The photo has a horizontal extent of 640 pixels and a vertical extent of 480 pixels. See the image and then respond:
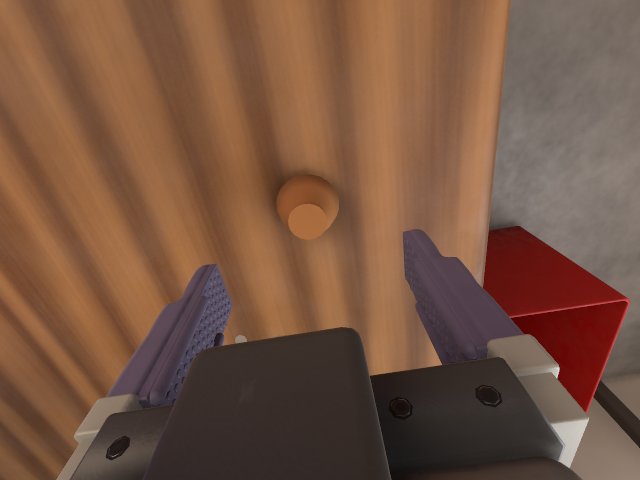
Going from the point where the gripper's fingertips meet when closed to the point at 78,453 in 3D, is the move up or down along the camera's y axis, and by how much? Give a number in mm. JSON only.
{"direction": "down", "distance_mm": 38}

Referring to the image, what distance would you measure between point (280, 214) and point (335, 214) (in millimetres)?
37

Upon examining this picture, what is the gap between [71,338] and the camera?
265 mm

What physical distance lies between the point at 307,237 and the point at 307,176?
0.136 feet

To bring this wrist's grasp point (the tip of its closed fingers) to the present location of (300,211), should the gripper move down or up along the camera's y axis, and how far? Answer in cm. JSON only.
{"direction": "up", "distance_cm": 3.3}

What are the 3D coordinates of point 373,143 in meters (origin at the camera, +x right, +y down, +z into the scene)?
(0.035, -0.063, 0.196)

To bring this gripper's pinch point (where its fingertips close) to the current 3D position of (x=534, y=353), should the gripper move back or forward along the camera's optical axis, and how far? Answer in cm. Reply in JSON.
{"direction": "back", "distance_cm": 8.2}

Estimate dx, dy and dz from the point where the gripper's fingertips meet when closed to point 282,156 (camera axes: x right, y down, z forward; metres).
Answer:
(-0.021, -0.071, 0.041)

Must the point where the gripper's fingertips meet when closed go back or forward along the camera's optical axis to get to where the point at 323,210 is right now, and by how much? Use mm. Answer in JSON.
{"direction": "forward", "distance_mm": 24}

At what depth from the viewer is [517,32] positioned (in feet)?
2.860

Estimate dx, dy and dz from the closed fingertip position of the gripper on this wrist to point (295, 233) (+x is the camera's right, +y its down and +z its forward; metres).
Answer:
(-0.012, -0.020, 0.029)

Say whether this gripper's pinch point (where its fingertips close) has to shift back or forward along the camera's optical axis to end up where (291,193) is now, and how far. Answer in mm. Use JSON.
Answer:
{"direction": "forward", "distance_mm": 32}

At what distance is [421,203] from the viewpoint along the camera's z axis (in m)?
0.217

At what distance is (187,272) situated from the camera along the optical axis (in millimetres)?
237

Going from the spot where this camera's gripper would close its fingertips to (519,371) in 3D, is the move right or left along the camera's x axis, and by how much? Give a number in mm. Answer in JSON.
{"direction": "right", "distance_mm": 52}

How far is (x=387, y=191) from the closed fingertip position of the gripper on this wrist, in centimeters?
9.0

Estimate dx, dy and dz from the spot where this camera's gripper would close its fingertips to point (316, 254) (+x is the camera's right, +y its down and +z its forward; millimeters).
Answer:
(1, -4, 76)

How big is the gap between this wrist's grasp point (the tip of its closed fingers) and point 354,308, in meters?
0.116

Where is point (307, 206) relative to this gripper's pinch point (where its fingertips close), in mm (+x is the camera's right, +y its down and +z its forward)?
(-4, -36, 21)

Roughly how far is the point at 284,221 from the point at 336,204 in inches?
1.45
